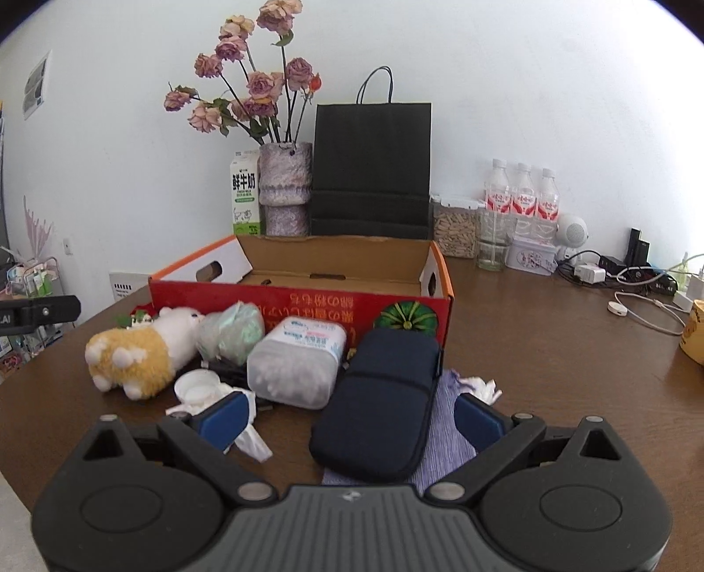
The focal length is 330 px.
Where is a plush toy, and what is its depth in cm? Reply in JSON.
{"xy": [140, 360], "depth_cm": 22.4}
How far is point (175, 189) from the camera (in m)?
0.870
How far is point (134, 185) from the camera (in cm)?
89.9
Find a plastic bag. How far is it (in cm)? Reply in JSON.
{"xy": [228, 334], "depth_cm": 26.6}
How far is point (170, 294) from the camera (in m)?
0.318
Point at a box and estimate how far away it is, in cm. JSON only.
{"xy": [360, 283], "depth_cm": 50.6}
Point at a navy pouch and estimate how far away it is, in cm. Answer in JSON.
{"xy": [370, 434], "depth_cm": 19.2}
